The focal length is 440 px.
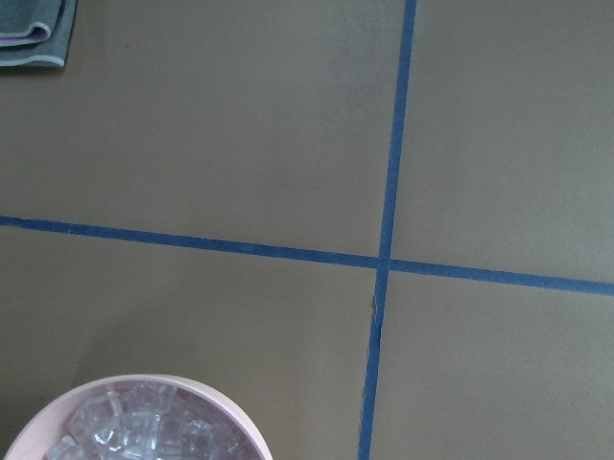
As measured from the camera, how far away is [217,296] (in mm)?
398

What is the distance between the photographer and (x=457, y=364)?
0.38 m

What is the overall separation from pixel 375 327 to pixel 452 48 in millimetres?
263

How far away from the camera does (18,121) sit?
16.86 inches

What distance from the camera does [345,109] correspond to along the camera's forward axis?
0.41 m

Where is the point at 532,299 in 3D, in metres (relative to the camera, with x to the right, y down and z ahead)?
(0.193, 0.061, 0.380)

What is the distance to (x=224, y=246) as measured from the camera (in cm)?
40.2

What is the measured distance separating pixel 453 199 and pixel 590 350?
0.558ft

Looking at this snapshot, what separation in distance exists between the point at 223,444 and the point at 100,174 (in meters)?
0.26

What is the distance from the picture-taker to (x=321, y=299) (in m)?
0.39

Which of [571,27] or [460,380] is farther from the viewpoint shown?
[571,27]

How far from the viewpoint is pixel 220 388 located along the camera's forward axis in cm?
38.9

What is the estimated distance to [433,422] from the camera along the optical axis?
375 mm

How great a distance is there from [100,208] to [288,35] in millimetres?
240

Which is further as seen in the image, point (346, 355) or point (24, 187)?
point (24, 187)

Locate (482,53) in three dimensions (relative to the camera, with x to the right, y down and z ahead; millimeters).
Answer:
(159, -160, 405)

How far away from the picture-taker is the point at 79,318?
15.90 inches

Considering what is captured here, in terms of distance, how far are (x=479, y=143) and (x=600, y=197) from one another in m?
0.11

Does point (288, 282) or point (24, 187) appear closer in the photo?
point (288, 282)

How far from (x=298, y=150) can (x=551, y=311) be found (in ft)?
0.85

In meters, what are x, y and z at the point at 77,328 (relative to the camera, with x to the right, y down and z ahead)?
(-0.210, 0.091, 0.403)
